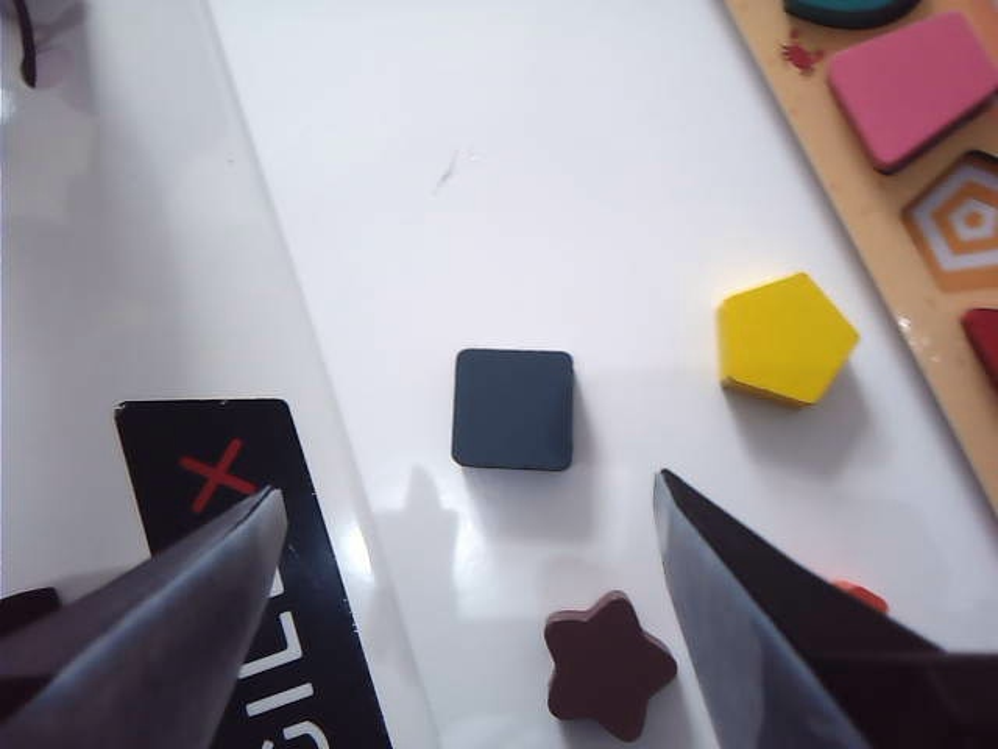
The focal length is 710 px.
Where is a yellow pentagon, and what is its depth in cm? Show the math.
Position in the image: (788, 339)
Opposite edges: (719, 339), (858, 339)
Size in the image = 858 - 719 = 139 px
True size ≈ 3.5 cm
Distance from the camera = focal length * true size / size in the image = 710 * 3.5 / 139 = 17.9 cm
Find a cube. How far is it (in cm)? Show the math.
Position in the image: (510, 394)
Opposite edges: (454, 408), (571, 411)
Size in the image = sqrt((571 - 454)^2 + (411 - 408)^2) = 117 px
True size ≈ 3.1 cm
Distance from the camera = focal length * true size / size in the image = 710 * 3.1 / 117 = 18.8 cm
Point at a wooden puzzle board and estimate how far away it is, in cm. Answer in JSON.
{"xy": [870, 198], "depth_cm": 19.2}
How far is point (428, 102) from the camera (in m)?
0.222
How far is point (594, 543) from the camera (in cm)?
19.6
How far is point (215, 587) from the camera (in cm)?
11.1
